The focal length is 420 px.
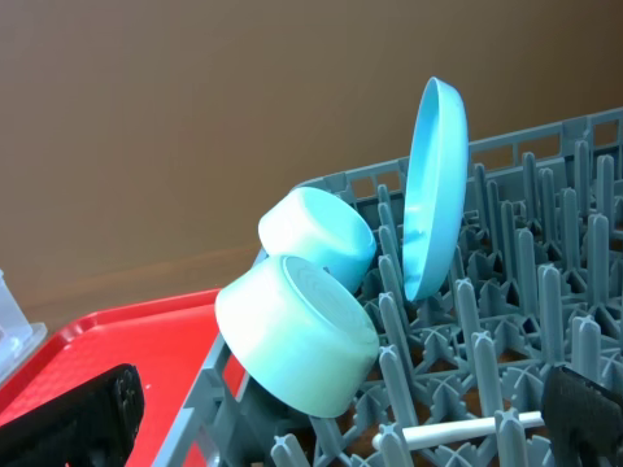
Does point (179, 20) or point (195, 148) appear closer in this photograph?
point (179, 20)

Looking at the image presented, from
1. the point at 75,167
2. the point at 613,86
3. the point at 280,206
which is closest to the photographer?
the point at 280,206

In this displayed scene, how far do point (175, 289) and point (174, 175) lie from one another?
0.172 m

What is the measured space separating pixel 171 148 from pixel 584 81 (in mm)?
576

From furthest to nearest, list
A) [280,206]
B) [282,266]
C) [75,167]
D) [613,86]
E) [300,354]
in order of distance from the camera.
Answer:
1. [75,167]
2. [613,86]
3. [280,206]
4. [282,266]
5. [300,354]

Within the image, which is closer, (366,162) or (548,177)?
(548,177)

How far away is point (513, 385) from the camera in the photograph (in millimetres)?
270

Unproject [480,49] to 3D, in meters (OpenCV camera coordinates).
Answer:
(0.219, -0.237, 0.525)

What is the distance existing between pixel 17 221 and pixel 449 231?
2.348 feet

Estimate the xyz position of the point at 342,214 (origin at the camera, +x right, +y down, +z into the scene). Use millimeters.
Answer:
(31, -18, 409)

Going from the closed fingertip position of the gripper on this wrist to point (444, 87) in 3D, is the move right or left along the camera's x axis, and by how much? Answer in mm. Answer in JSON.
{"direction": "right", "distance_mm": 91}

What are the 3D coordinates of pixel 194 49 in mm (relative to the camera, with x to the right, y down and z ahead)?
(-155, -244, 569)

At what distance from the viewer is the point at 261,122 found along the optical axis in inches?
23.56

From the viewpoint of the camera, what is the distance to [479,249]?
43.8 cm

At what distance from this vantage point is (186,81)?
1.925ft

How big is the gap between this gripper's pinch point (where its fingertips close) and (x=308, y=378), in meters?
0.157

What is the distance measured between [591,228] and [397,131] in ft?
1.085

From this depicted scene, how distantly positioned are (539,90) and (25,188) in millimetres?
771

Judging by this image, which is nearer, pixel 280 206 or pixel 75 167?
pixel 280 206

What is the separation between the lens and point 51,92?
616 mm

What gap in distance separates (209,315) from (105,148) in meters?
0.319

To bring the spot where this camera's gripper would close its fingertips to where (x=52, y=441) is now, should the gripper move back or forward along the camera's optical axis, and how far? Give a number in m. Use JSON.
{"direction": "back", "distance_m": 0.025}

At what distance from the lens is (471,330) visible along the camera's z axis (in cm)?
27.6

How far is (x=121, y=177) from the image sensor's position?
0.658 metres

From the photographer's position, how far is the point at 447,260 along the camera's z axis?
0.287m

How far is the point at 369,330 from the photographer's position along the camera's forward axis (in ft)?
0.947

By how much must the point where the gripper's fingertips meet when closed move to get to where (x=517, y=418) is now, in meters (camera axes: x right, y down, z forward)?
(0.082, 0.045, 0.079)
